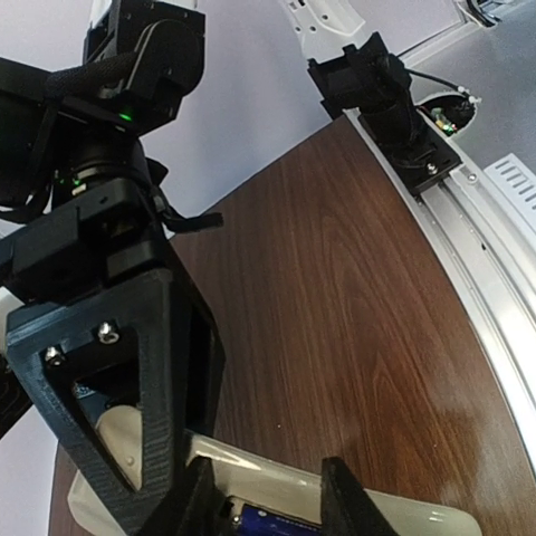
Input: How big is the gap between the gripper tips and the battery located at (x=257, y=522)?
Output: 14 millimetres
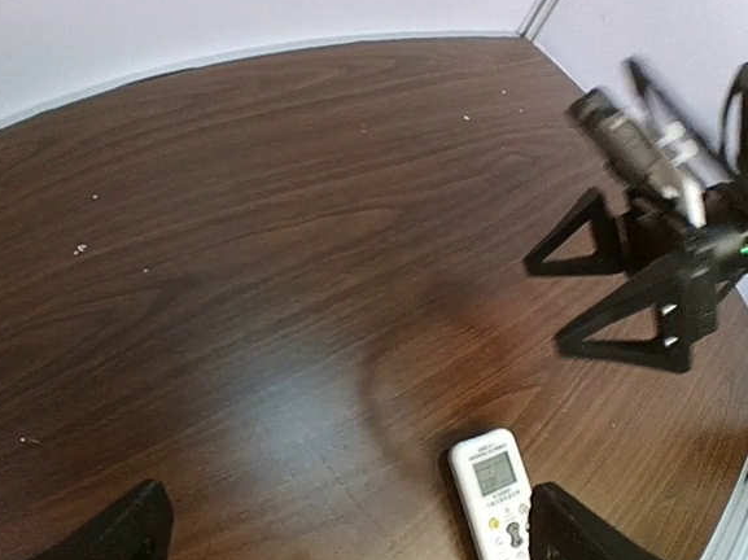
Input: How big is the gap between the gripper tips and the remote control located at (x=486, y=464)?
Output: 198 millimetres
